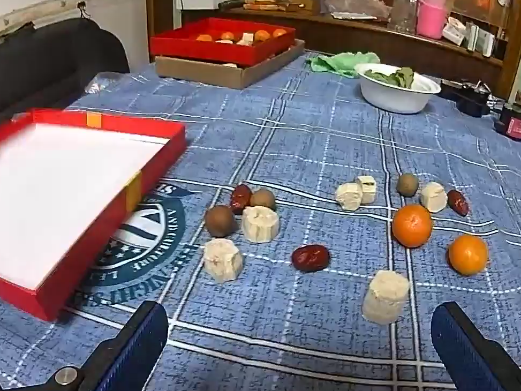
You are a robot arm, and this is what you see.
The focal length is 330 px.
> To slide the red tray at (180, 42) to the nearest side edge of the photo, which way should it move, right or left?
left
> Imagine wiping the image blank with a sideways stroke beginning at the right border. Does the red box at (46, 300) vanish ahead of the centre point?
no
